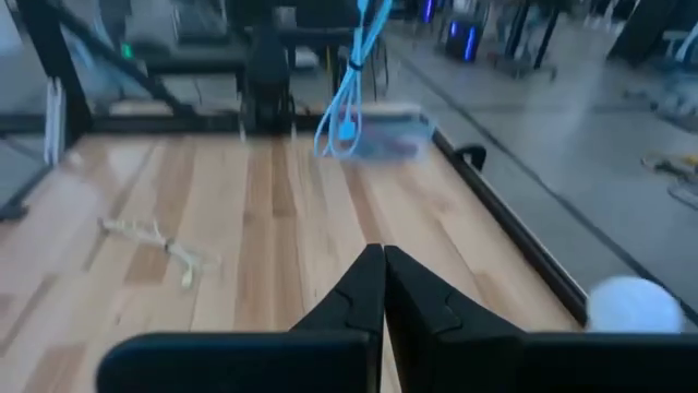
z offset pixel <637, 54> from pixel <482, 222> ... 163 inches.
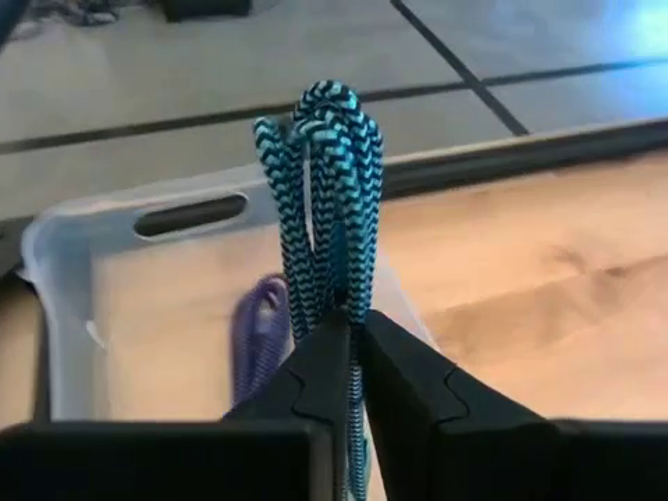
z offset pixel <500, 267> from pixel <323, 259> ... 7 inches.
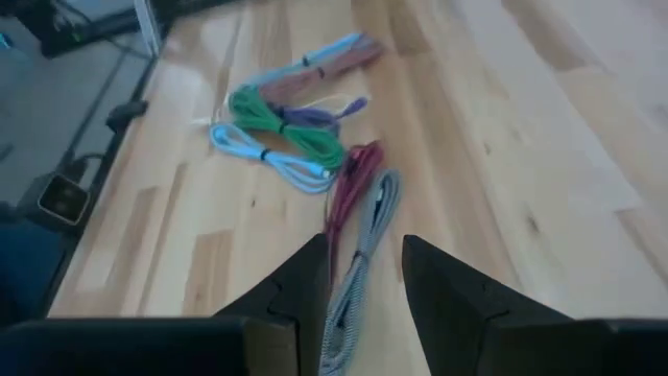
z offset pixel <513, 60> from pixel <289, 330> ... 11 inches.
